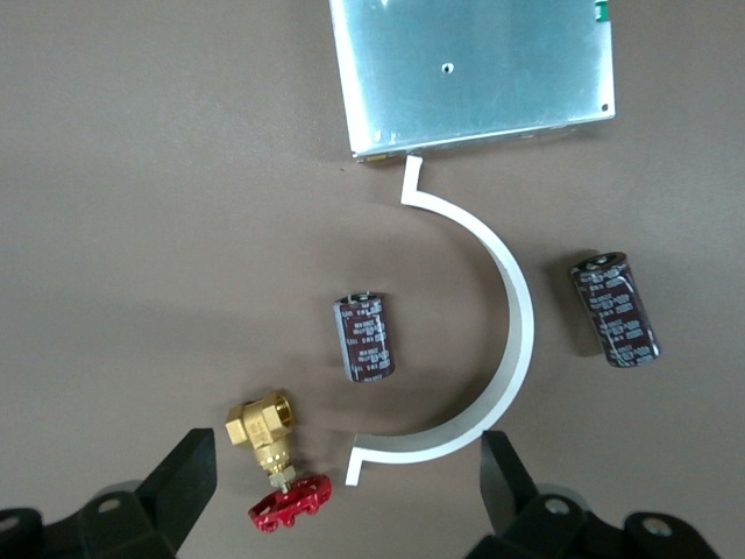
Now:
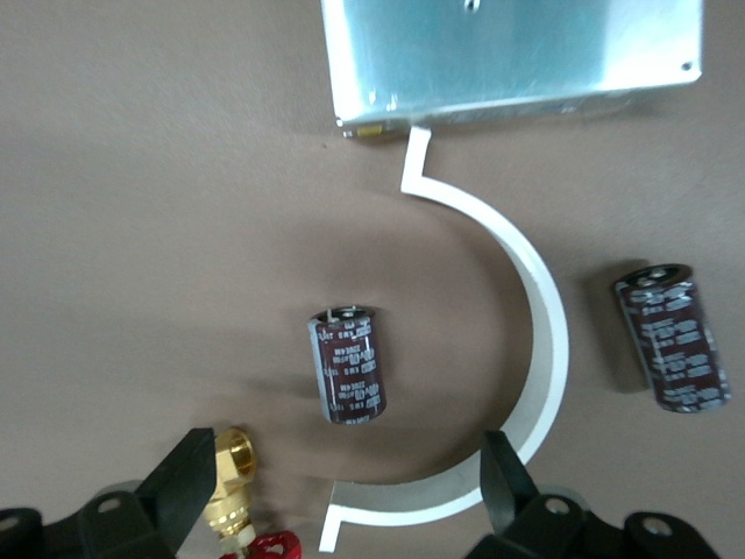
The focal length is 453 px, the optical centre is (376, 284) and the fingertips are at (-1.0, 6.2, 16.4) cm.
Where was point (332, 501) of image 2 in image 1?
[354, 445]
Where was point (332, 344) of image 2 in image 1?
[352, 319]
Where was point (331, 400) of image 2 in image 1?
[352, 363]
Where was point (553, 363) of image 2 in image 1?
[522, 334]
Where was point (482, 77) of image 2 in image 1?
[457, 120]
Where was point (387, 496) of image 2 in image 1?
[398, 442]
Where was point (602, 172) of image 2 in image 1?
[557, 183]
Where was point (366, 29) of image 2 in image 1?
[372, 89]
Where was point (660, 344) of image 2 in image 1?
[604, 313]
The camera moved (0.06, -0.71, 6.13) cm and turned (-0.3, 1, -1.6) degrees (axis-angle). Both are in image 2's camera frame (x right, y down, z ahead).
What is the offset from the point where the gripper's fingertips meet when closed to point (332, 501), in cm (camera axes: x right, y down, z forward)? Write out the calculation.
Match in image 1: (354, 445)
Lens distortion: small
Corrected for the turn = (354, 445) rotated by (0.3, -1, 1.6) degrees = (342, 442)
Shift in y = 442 - 501 = -59 px
Pixels from centre = 442 - 284 = 158 px
Depth = (focal length · move down - pixels from centre · move ahead) / shift = (453 · (-0.71) - 158 · 6.13) / (-59) = (-321.63 - 968.54) / (-59) = -1290.17 / (-59) = 21.9 cm
Right of the camera = (x - centre x) · depth / focal length = (332 - 376) · 21.9 / 453 = -2.1 cm
Down from the camera = (y - centre y) · depth / focal length = (501 - 284) · 21.9 / 453 = 10.5 cm
From the fingertips = (right, down, depth) - fingertips = (-2.1, 10.5, 21.9) - (-1.0, 6.2, 16.4) = (-1.1, 4.3, 5.5) cm
Would closing now pinch that exact spot? no
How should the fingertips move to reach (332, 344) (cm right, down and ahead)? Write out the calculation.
Match in image 1: (352, 319)
Lens distortion: small
Corrected for the turn = (352, 319) rotated by (0.3, -1, 1.6) degrees = (343, 316)
Shift in y = 316 - 344 = -28 px
Pixels from centre = 316 - 284 = 32 px
Depth = (focal length · move down - pixels from centre · move ahead) / shift = (453 · (-0.71) - 32 · 6.13) / (-28) = (-321.63 - 196.16) / (-28) = -517.79 / (-28) = 18.5 cm
Right of the camera = (x - centre x) · depth / focal length = (332 - 376) · 18.5 / 453 = -1.8 cm
Down from the camera = (y - centre y) · depth / focal length = (344 - 284) · 18.5 / 453 = 2.5 cm
From the fingertips = (right, down, depth) - fingertips = (-1.8, 2.5, 18.5) - (-1.0, 6.2, 16.4) = (-0.8, -3.7, 2.1) cm
Would closing now pinch that exact spot? no
